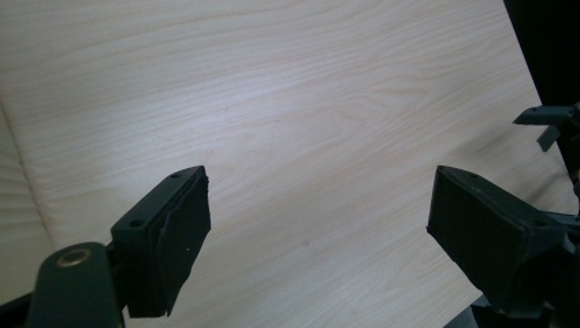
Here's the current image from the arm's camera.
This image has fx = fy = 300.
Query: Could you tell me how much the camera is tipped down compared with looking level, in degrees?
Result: about 69 degrees
